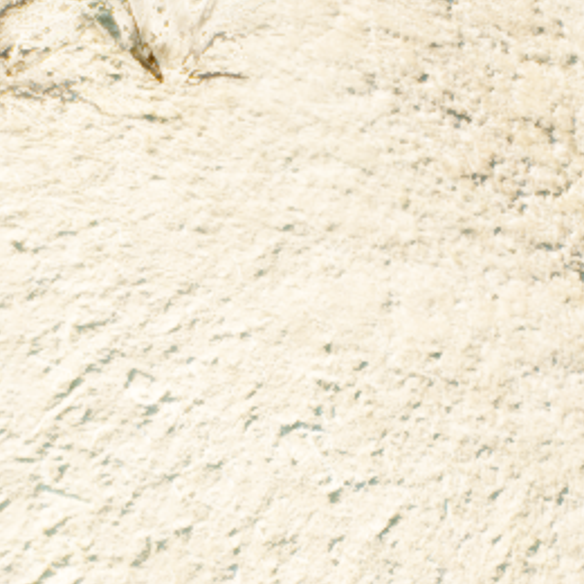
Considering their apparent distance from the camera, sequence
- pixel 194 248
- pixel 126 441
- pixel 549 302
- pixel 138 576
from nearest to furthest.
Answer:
pixel 138 576 < pixel 126 441 < pixel 194 248 < pixel 549 302

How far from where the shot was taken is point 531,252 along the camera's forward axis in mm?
4284

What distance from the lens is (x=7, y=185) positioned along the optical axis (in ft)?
9.74

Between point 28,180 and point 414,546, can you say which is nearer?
point 414,546

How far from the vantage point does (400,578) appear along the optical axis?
2.58m

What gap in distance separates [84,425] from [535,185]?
3413 millimetres

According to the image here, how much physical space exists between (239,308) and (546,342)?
1.79 m

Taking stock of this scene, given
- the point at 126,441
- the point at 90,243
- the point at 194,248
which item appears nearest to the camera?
the point at 126,441

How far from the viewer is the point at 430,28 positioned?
17.4 feet

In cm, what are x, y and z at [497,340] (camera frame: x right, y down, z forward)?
(107, 27, 368)

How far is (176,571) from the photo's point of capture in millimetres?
2262

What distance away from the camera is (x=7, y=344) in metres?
2.54

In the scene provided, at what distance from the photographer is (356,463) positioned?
2.83 metres

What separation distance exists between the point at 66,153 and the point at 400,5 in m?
2.98

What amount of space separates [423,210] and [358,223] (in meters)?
0.51

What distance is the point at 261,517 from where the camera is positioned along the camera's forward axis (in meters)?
2.51

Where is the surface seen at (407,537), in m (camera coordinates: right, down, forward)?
(0.46, 0.98, 2.71)

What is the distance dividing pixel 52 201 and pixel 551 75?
4.21 m

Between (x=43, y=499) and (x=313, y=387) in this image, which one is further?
(x=313, y=387)

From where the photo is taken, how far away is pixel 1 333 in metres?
2.56

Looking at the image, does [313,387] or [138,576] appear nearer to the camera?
[138,576]

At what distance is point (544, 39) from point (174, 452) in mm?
4988

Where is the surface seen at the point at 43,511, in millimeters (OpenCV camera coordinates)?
(-776, 697, 2227)
